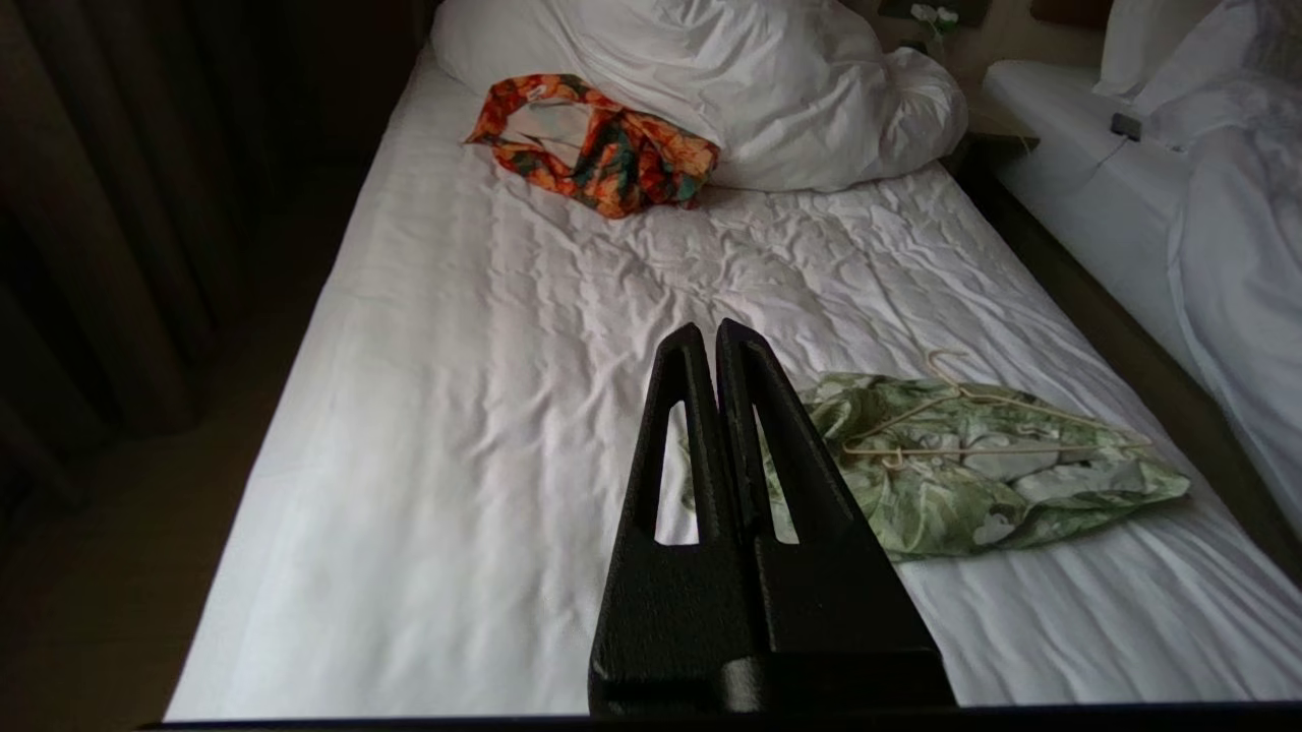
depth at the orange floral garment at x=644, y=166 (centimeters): 112.1
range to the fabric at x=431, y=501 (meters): 0.676
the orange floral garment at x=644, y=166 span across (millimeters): 187
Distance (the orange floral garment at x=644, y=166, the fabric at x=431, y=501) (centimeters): 69.7
